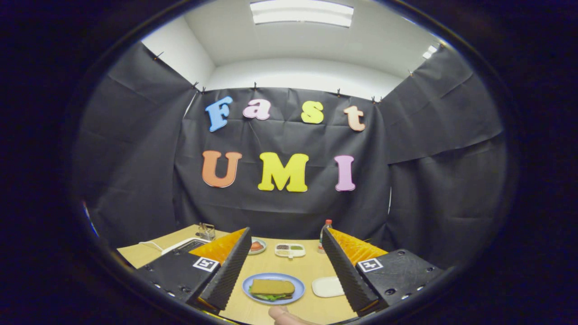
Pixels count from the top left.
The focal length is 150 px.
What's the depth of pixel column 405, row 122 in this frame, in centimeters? 89.1 cm.
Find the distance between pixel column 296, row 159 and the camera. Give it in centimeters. 109.1 cm.
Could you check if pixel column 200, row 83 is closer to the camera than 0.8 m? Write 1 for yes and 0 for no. 0
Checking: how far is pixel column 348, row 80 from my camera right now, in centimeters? 138.5 cm.
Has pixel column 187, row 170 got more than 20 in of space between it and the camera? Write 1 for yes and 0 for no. 1
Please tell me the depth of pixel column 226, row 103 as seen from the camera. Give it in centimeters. 115.3 cm.
